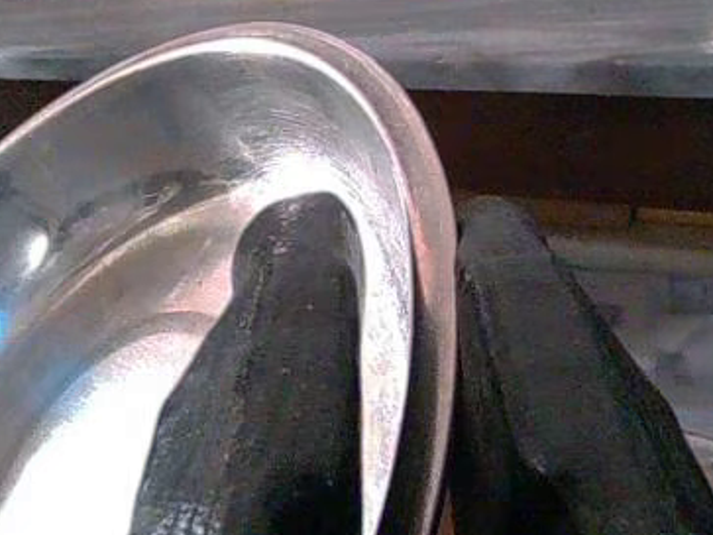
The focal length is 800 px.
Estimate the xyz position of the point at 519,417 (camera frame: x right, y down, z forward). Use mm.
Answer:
(13, 12, 64)

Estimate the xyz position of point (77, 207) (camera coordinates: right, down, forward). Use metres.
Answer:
(-0.065, -0.014, 0.186)

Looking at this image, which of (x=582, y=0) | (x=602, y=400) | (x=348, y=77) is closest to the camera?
(x=602, y=400)

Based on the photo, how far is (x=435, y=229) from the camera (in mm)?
91

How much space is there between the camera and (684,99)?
0.315 m

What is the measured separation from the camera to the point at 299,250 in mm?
80

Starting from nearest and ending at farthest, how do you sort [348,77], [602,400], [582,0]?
[602,400]
[348,77]
[582,0]

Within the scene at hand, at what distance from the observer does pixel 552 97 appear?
33.5cm

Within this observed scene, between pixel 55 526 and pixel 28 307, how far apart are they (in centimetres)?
5.2

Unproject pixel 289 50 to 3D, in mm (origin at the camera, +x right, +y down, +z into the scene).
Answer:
(-12, -38, 137)

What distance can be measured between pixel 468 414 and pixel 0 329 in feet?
0.486

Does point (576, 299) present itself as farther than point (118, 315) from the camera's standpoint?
No

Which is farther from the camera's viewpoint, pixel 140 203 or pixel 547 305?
pixel 140 203

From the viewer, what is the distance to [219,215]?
7.04 inches

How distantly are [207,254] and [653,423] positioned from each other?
12.8cm

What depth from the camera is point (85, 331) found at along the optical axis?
18.7cm

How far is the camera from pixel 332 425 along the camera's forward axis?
0.211ft

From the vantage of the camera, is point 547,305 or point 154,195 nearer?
point 547,305

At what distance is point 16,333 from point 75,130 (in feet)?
0.165

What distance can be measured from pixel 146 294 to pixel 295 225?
0.107 metres

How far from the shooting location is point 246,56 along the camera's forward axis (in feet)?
0.479

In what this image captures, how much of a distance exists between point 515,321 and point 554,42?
10.90 inches

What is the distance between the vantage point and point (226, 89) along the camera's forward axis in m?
0.157
